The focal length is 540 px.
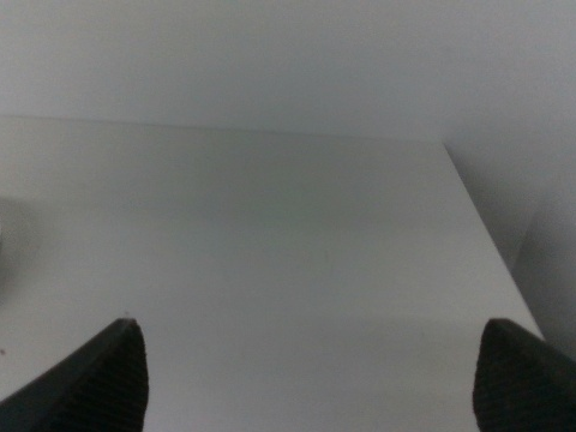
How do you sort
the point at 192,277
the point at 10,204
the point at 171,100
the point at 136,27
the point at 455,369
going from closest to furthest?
the point at 455,369
the point at 192,277
the point at 10,204
the point at 136,27
the point at 171,100

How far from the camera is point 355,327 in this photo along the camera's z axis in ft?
1.258

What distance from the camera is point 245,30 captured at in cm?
57.5

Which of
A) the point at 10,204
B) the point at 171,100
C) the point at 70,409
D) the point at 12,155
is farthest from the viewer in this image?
the point at 171,100

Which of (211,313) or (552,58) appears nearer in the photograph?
(211,313)

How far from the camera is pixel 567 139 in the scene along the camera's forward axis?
0.652m

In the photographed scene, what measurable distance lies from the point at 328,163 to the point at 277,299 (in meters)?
0.209

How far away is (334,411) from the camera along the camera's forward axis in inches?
12.94

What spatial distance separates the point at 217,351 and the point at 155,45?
1.211ft

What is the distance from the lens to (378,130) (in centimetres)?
64.5

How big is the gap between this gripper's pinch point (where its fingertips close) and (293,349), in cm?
25.0

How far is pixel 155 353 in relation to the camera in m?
0.349

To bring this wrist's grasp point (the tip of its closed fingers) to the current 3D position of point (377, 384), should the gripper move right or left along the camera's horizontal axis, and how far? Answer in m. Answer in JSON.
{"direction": "right", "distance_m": 0.051}

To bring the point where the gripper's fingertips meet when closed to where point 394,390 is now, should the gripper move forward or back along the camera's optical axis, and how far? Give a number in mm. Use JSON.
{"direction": "forward", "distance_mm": 227}

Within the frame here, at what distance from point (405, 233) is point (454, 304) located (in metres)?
0.086

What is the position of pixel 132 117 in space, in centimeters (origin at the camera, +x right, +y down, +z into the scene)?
(-18.2, -11.6, 63.4)

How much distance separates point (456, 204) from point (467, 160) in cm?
16.6

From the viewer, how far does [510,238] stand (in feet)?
2.426

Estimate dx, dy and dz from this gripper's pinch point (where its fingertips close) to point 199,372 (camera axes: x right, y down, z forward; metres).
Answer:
(-0.061, 0.067, 0.221)

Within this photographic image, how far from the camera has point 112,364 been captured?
9.8cm

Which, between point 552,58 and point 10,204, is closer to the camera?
point 10,204

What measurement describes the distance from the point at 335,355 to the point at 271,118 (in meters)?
0.348

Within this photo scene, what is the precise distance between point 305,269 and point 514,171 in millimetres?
378

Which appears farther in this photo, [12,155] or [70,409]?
[12,155]

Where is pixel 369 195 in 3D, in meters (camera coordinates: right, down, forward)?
(0.078, -0.020, 0.523)

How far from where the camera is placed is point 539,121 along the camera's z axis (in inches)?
25.14

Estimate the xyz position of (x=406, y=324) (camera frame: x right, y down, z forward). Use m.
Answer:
(0.085, 0.078, 0.391)
